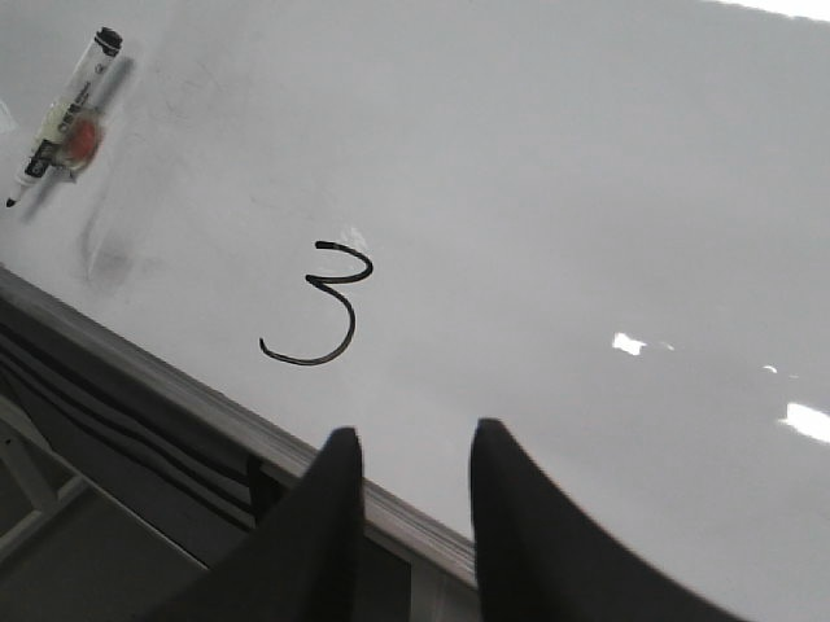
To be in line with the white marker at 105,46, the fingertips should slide 184 millimeters left.
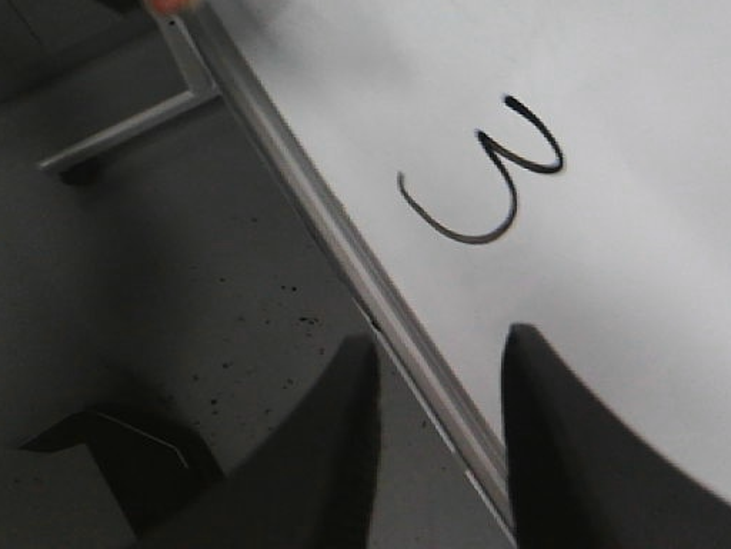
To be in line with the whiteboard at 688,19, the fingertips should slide 80 millimeters right.
